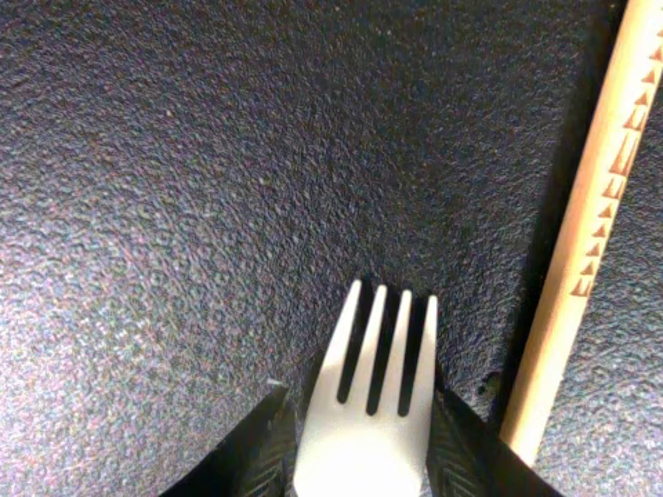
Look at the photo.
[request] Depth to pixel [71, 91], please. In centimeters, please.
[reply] 9.5
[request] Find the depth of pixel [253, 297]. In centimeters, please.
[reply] 9.8
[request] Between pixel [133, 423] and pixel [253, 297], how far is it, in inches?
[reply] 1.8
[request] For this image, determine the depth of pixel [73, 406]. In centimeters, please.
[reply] 11.3
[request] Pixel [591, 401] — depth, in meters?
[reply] 0.091
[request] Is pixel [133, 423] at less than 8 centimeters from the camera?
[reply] No.
